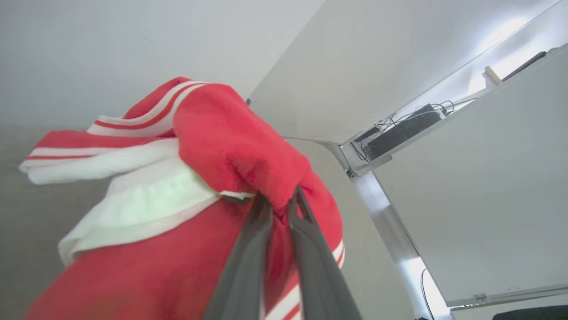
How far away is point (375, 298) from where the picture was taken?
40.4 cm

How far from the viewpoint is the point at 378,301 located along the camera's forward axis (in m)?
0.406

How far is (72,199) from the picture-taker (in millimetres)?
186

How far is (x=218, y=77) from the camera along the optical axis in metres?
0.416

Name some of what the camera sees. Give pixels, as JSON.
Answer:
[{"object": "garment", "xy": [231, 150]}]

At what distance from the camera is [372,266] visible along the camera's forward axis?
45.1 cm
